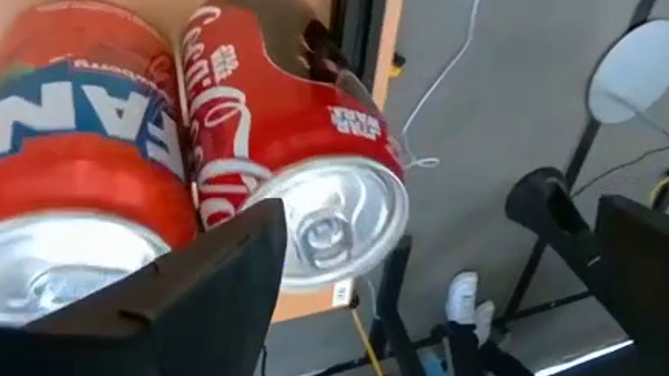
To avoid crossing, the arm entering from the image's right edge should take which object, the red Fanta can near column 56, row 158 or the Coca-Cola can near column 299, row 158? the Coca-Cola can
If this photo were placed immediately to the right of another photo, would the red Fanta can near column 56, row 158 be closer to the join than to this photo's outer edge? yes
